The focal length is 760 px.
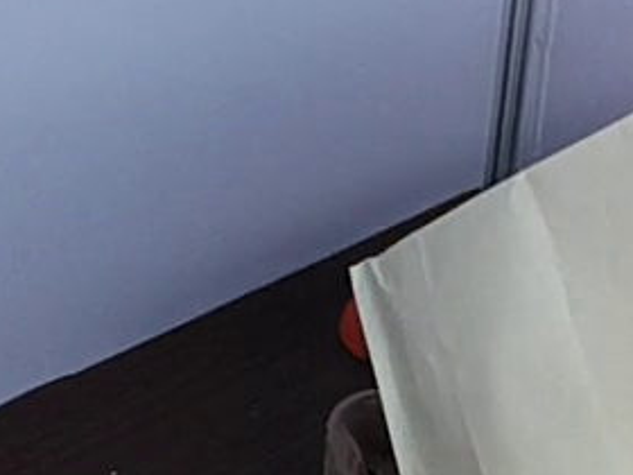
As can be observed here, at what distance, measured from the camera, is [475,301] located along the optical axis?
0.280 m

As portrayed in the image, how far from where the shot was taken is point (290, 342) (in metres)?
0.766

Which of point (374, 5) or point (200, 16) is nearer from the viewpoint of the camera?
point (200, 16)

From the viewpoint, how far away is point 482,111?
971 mm

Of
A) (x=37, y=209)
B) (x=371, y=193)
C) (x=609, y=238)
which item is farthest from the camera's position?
(x=371, y=193)

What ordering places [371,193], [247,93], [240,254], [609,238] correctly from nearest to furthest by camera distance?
[609,238], [247,93], [240,254], [371,193]

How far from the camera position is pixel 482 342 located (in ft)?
0.910

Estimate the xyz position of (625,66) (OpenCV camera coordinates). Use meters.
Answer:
(0.364, -0.202, 0.832)

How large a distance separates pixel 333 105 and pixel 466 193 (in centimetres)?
29.4

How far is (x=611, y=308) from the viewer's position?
0.772 feet

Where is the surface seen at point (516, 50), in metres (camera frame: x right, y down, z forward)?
(0.255, -0.240, 0.933)

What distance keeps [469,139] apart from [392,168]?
5.27 inches

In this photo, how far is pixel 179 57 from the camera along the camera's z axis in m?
0.671

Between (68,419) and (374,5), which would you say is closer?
(68,419)

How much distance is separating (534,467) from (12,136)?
50.7 centimetres

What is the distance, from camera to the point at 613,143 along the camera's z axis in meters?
0.232

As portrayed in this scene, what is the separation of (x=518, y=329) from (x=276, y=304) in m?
0.565

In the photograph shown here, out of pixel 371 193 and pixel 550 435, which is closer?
pixel 550 435

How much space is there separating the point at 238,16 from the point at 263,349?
323 mm

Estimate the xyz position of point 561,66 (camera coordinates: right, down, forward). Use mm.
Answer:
(308, -216, 908)

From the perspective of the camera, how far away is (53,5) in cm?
57.7

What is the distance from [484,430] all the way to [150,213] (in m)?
0.507

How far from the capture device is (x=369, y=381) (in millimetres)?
715
